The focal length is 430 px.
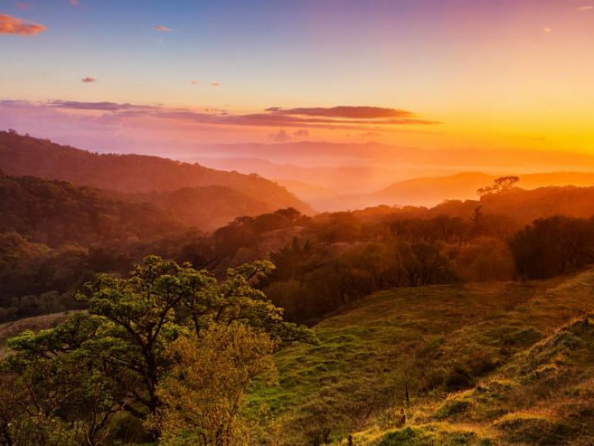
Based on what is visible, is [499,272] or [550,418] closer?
[550,418]

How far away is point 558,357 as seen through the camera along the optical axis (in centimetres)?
2607

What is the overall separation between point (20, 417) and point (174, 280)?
37.4ft

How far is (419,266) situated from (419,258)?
1848mm

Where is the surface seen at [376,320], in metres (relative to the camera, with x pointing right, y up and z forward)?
(11.05, -13.60, 58.90)

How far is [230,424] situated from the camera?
19.4 metres

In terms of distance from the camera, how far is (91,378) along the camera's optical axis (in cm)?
2619

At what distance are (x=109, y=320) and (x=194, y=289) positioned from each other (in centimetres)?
614

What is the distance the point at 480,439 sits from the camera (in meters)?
19.7

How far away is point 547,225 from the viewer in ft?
249

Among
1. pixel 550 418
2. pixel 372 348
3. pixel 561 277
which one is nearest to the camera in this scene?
pixel 550 418

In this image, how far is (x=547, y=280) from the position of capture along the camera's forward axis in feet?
214

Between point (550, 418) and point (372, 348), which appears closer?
point (550, 418)

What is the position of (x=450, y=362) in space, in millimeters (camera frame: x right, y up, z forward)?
(13059, -11856, 35968)

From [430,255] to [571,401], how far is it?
57932 millimetres

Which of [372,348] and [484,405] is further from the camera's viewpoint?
[372,348]

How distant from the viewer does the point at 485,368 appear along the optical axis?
108ft

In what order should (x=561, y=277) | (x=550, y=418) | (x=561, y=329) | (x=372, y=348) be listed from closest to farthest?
1. (x=550, y=418)
2. (x=561, y=329)
3. (x=372, y=348)
4. (x=561, y=277)

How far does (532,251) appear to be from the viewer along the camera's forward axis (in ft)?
241

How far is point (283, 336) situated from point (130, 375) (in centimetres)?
1296

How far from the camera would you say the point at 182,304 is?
30.0m

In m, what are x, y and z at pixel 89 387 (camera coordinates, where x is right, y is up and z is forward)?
(-12.75, -10.16, 26.39)

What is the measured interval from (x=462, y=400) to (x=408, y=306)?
38.2 m
